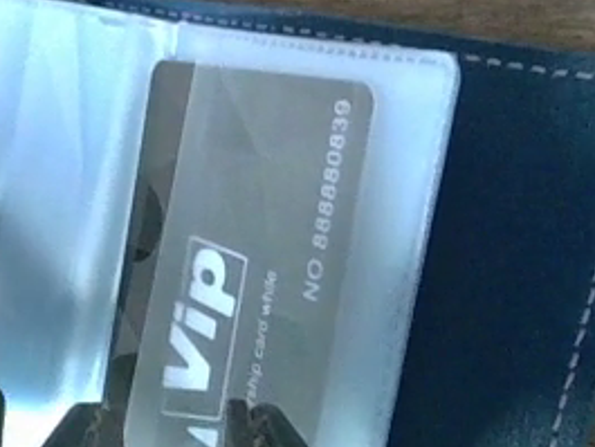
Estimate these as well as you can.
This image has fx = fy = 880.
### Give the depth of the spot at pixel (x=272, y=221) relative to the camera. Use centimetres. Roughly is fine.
About 13 cm.

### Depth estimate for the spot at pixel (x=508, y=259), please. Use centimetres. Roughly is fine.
About 13 cm.

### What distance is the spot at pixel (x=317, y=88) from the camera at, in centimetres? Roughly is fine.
About 13 cm.

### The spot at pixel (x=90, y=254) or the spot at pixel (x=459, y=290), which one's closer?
The spot at pixel (x=459, y=290).

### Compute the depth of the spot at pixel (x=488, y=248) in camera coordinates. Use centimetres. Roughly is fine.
About 13 cm.

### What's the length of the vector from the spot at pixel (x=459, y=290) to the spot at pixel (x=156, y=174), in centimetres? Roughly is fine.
About 5 cm.

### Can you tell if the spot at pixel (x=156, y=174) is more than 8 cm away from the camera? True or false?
True.

